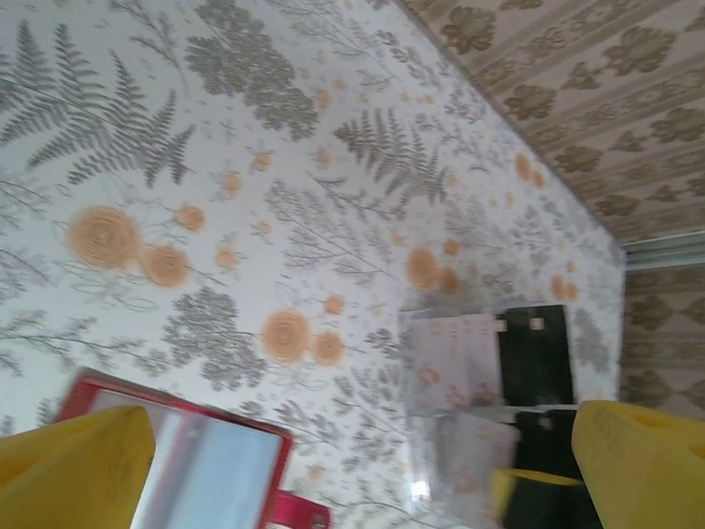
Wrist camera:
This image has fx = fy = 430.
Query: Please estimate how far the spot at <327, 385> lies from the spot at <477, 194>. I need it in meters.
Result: approximately 0.306 m
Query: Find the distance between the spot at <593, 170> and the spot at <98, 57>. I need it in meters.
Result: approximately 0.679 m
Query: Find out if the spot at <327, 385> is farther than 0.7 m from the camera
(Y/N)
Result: N
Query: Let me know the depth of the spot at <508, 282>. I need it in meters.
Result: approximately 0.545 m
